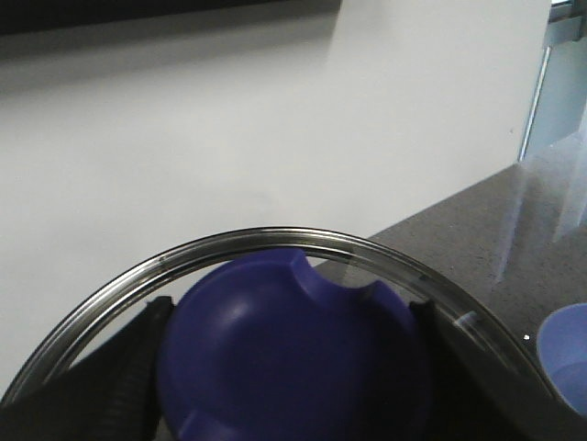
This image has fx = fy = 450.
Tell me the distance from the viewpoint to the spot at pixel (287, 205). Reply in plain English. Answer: Depth: 469 mm.
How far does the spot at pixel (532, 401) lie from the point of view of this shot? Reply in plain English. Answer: Close to 72 mm.
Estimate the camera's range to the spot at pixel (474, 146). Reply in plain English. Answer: That's 652 mm.
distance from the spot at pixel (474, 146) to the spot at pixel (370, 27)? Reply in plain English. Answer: 297 mm
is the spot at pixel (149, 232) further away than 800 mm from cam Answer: nope
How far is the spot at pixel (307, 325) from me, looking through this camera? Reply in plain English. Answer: Approximately 113 mm.
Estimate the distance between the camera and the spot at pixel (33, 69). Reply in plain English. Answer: Its depth is about 282 mm.
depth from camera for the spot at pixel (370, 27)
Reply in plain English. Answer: About 438 mm.
